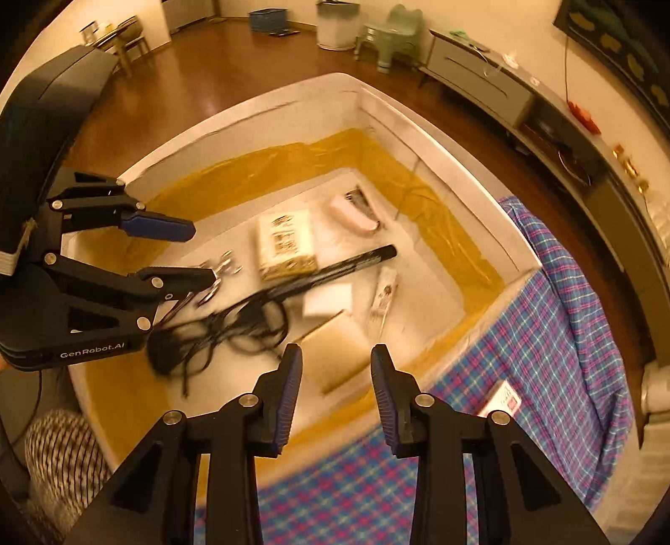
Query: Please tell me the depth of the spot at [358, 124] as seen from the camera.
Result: The depth is 23.9 cm.
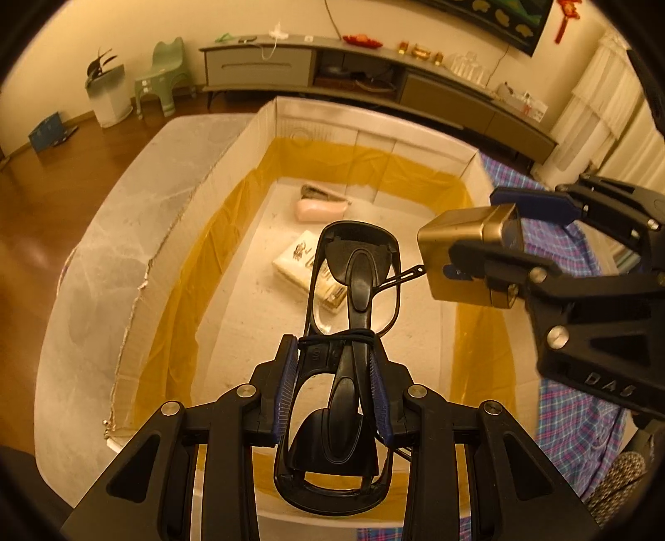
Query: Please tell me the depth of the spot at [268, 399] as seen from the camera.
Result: The depth is 7.4 cm.
